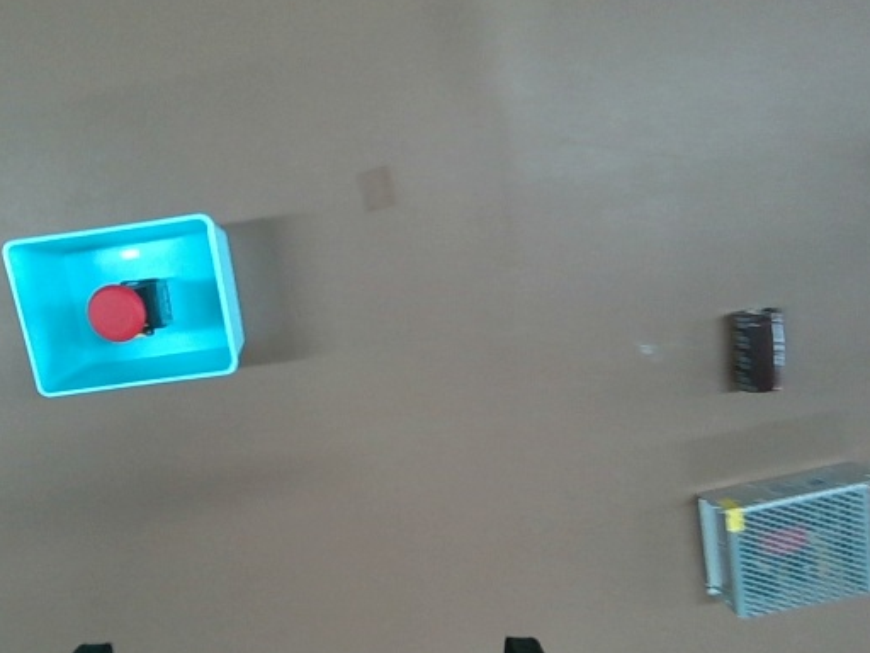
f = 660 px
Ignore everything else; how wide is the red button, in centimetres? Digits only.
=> 4.0
